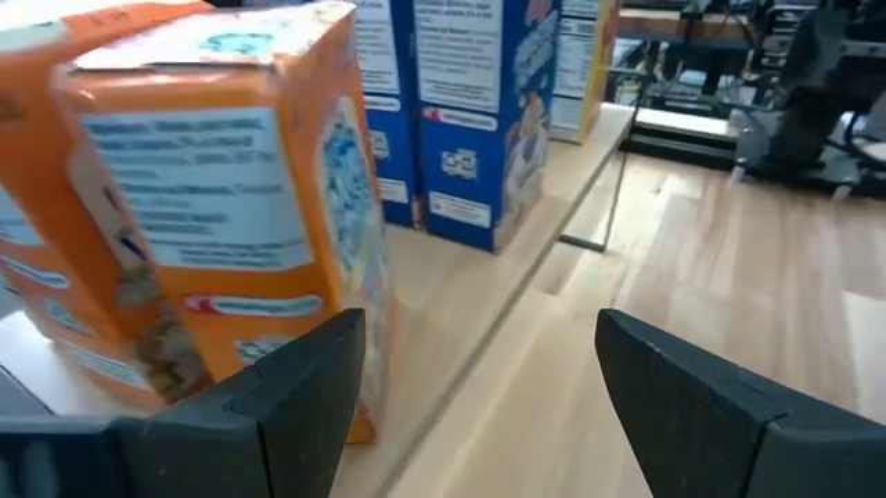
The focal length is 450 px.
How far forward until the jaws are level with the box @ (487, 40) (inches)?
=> roughly 3.4 in
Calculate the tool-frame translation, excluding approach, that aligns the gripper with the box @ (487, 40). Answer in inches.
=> 0.2 in right; 2.9 in up
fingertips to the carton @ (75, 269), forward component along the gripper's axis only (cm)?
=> roughly 1.2 cm
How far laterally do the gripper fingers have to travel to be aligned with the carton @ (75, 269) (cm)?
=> 10.8 cm left
